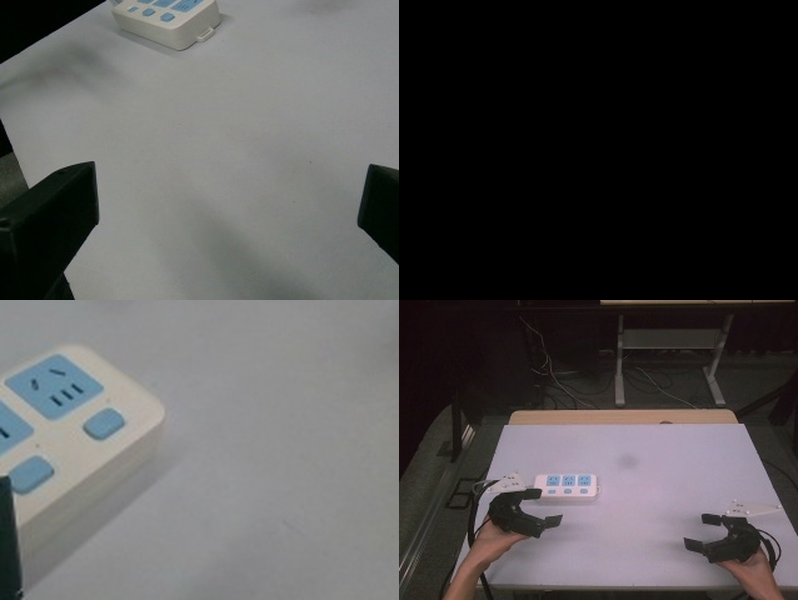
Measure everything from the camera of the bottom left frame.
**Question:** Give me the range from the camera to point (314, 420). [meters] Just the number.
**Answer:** 0.298

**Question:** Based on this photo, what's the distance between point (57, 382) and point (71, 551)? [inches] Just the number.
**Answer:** 3.2

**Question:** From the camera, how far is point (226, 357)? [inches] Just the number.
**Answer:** 12.6

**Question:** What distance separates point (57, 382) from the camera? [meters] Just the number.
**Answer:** 0.236

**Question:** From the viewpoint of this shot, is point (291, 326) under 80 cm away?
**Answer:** yes

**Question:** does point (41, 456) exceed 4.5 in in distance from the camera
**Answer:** yes

